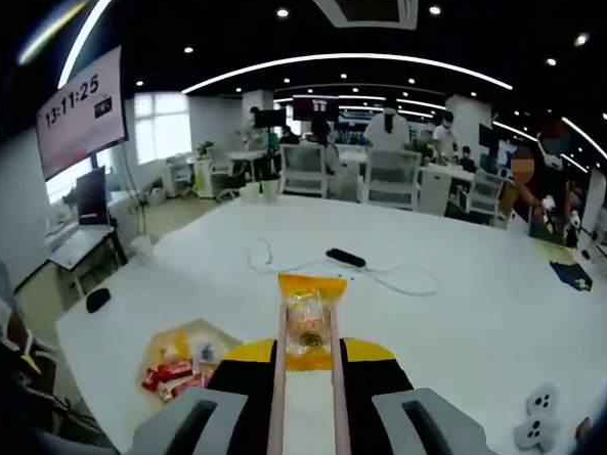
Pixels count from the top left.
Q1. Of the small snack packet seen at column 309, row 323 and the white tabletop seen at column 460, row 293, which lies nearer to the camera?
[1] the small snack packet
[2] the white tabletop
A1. [1] the small snack packet

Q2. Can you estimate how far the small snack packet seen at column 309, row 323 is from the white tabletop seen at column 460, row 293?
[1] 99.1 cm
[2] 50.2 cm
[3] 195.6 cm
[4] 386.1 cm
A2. [2] 50.2 cm

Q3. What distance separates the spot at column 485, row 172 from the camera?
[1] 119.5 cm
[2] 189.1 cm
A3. [2] 189.1 cm

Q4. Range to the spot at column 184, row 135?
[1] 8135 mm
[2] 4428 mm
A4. [2] 4428 mm

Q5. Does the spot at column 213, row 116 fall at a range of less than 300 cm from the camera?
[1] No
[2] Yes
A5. [1] No

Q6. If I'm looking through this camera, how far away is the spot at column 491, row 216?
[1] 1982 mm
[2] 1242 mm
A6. [1] 1982 mm

